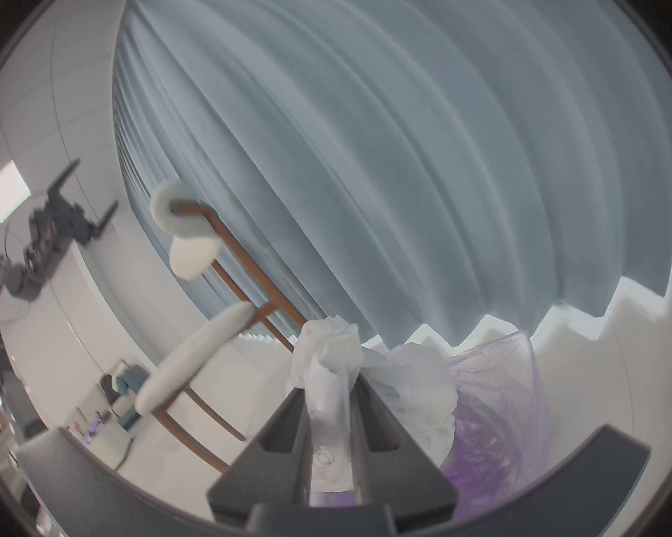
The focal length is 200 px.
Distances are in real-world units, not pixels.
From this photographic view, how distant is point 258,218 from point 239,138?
25.0 cm

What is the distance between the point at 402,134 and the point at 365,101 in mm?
98

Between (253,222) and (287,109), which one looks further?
(253,222)

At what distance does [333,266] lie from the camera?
0.507m

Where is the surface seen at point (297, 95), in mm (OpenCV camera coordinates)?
(-76, -351, 319)

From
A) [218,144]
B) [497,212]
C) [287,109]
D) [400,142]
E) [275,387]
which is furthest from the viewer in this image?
[275,387]

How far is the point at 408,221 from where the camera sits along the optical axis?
1.178 ft

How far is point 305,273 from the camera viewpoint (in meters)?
0.637

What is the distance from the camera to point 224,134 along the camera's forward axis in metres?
0.502

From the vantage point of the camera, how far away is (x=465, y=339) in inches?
17.90

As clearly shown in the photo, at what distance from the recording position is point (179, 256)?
600 mm

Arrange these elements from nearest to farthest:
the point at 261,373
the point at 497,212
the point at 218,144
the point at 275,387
the point at 497,212 → the point at 218,144 → the point at 275,387 → the point at 261,373

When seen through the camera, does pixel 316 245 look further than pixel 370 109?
Yes

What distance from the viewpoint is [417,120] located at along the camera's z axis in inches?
11.64

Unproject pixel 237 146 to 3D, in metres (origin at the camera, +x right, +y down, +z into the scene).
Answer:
(-0.299, -0.374, 0.508)

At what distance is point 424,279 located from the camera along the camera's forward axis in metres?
0.411

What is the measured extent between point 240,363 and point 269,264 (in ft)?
3.843

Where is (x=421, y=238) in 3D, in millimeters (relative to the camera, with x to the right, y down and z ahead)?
(167, -60, 367)

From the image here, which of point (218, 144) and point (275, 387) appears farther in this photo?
point (275, 387)

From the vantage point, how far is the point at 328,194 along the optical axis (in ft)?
1.549

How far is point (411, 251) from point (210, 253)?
0.604 m

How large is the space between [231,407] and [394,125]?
144.0cm

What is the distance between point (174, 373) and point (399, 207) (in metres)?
0.519
